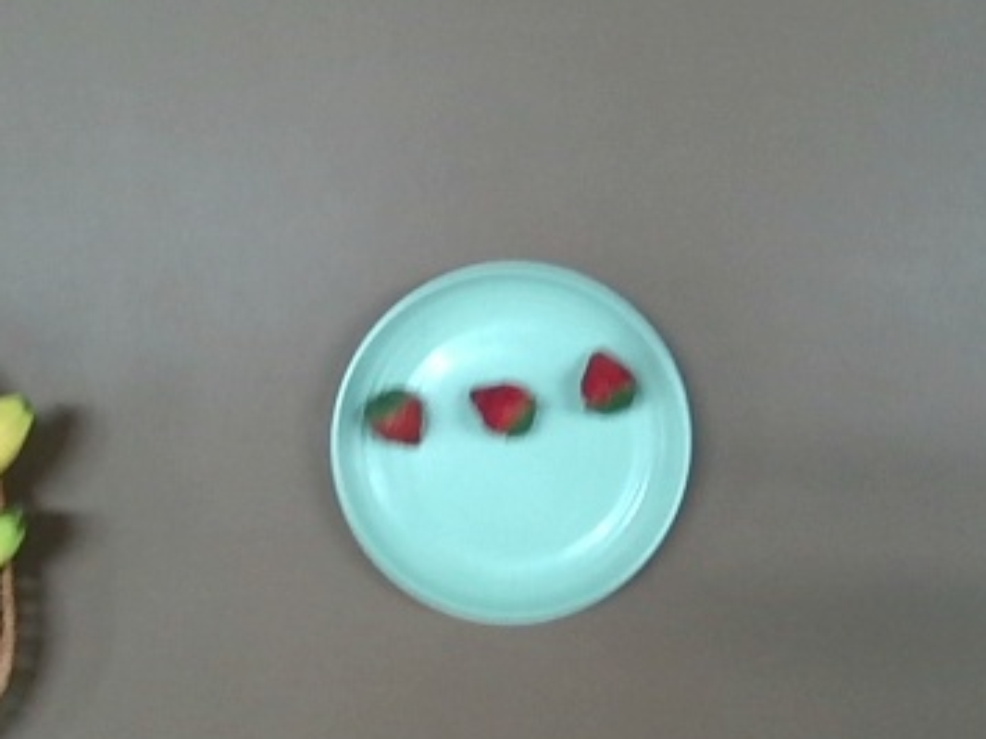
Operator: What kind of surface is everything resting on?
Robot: A plain grayish-brown surface.
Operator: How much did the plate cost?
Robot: The photo can't tell me that.
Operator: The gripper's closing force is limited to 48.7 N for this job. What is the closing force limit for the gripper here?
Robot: 48.7 N
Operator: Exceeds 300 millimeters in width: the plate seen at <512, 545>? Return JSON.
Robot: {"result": false}
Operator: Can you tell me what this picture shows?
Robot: Three red strawberries with green tops sit on a round light turquoise plate, with some yellow and green objects partly visible at the left edge.
